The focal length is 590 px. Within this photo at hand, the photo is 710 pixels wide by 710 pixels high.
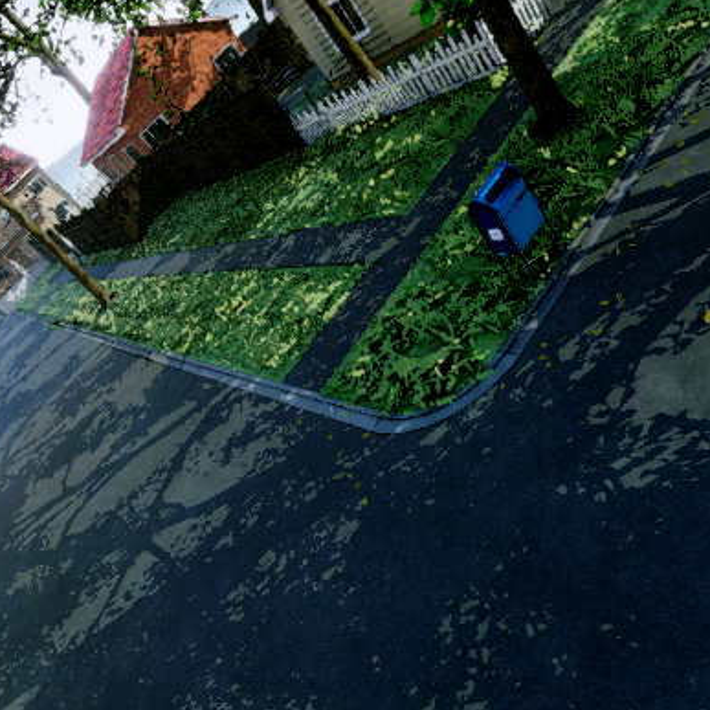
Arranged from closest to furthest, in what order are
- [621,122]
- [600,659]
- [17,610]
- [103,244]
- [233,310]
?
[600,659]
[621,122]
[17,610]
[233,310]
[103,244]

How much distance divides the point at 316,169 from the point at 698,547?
14288mm

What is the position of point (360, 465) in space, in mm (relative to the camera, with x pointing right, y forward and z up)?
(52, 7215, -1384)

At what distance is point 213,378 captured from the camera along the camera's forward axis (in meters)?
12.0

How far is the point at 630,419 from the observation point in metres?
5.37

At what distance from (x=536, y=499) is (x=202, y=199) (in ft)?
72.9

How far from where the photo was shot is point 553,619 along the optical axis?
4532 mm

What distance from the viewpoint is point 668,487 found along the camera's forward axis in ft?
15.5

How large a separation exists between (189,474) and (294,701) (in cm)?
507

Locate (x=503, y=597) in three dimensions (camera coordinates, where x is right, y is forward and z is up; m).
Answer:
(1.25, 4.90, -2.06)

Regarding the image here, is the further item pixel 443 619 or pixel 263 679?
pixel 263 679

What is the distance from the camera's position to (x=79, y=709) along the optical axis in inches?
288

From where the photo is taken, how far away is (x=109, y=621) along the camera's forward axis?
27.1 ft

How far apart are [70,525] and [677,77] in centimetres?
1286

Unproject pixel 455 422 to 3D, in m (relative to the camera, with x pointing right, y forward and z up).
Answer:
(1.13, 6.70, -0.79)

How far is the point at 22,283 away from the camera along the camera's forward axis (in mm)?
48180

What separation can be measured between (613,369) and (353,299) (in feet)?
17.3

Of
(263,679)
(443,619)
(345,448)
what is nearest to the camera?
(443,619)

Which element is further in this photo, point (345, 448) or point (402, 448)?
point (345, 448)

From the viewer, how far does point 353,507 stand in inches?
267

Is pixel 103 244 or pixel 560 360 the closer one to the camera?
pixel 560 360

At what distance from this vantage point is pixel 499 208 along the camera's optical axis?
7.08 m

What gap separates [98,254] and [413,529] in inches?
1331
